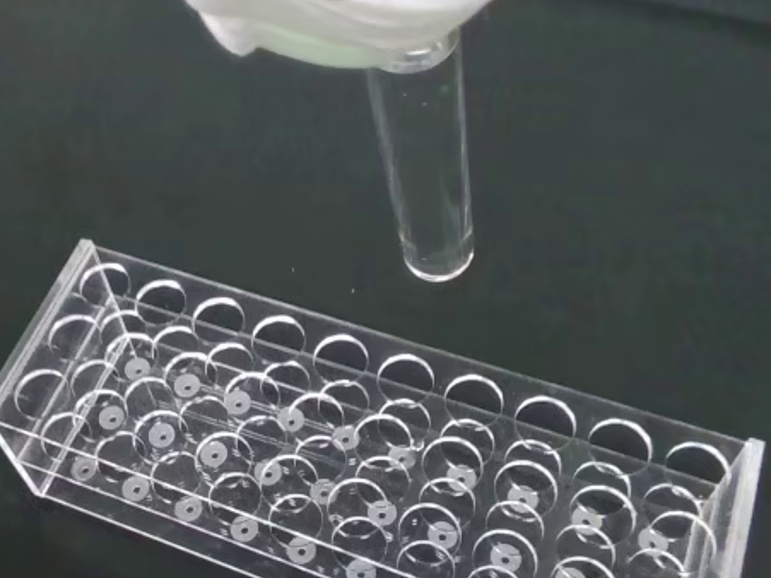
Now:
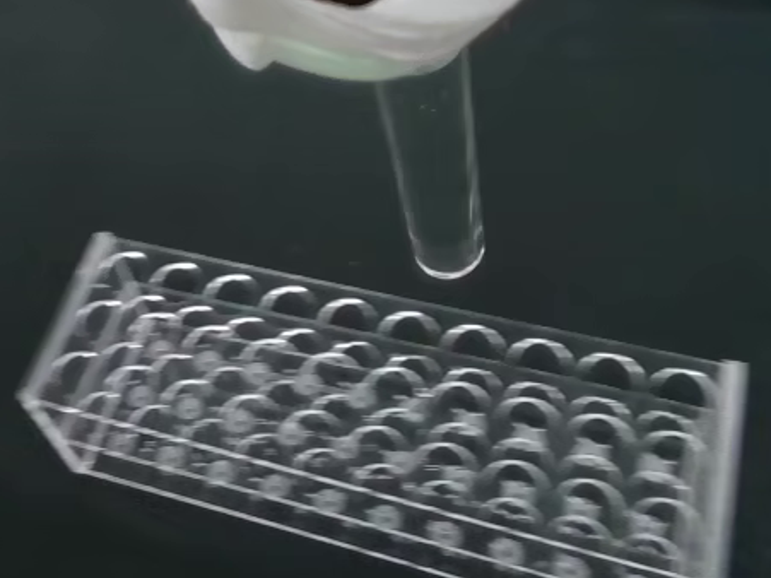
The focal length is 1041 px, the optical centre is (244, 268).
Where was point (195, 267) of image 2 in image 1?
[181, 287]
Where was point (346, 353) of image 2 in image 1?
[333, 394]
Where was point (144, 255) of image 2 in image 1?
[127, 269]
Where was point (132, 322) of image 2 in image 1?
[108, 341]
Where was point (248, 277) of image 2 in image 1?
[236, 302]
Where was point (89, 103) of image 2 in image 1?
[85, 98]
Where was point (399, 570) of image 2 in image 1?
out of view
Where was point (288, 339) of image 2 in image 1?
[273, 373]
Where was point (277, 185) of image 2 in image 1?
[276, 203]
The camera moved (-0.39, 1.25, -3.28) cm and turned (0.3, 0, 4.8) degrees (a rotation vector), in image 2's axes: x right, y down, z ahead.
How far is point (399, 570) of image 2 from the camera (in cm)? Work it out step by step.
Same point in image 1: out of view, so can't triangulate
Estimated depth ≈ 41.9 cm
